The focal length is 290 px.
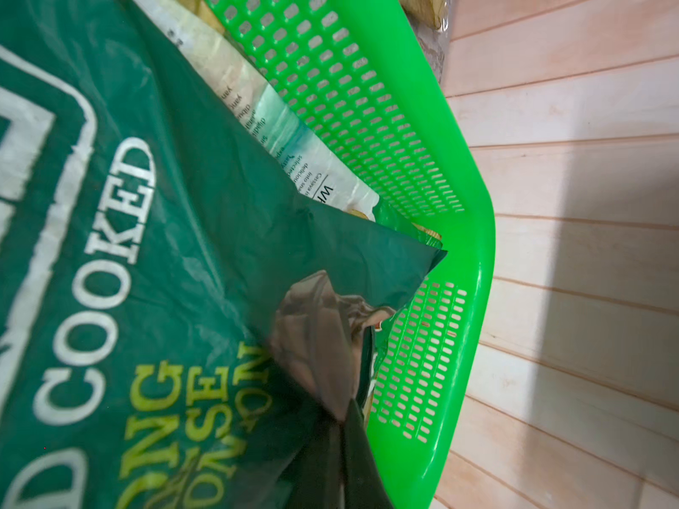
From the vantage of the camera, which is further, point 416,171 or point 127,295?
point 416,171

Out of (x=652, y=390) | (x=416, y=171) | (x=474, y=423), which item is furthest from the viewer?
(x=474, y=423)

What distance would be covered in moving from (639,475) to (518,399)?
0.323 feet

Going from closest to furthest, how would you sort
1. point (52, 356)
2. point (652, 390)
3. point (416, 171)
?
point (52, 356) → point (416, 171) → point (652, 390)

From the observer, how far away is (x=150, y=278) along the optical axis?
83mm

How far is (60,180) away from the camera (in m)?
0.071

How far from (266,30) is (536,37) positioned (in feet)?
1.214

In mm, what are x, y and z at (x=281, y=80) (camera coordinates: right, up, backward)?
(-29, 80, -139)

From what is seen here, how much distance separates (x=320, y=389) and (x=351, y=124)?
12.8 centimetres

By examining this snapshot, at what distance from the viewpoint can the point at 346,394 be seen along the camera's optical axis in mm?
90

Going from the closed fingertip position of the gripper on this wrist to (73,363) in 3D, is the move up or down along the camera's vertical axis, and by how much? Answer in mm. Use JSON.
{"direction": "up", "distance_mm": 25}

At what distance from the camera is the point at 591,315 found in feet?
0.929

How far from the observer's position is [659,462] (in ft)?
0.812

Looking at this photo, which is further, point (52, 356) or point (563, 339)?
point (563, 339)

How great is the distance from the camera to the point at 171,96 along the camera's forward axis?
0.303 ft

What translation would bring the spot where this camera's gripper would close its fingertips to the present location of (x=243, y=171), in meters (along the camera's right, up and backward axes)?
(-0.038, 0.079, -0.015)

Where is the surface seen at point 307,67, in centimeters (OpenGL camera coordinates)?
(-1.5, 8.2, -13.3)

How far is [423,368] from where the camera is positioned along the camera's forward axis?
25.5cm

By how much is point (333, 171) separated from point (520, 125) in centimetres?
28.9

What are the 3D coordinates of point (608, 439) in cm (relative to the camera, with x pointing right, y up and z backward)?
(25.4, -16.3, -26.8)

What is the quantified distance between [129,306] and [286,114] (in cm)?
10.8

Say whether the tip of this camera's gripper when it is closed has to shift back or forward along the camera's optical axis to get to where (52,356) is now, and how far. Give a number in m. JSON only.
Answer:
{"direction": "back", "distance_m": 0.029}

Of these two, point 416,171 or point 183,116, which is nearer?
point 183,116

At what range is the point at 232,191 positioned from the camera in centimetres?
10.5

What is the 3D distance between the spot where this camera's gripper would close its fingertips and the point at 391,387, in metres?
0.182

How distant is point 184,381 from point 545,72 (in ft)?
1.430

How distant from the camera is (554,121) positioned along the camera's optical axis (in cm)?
31.4
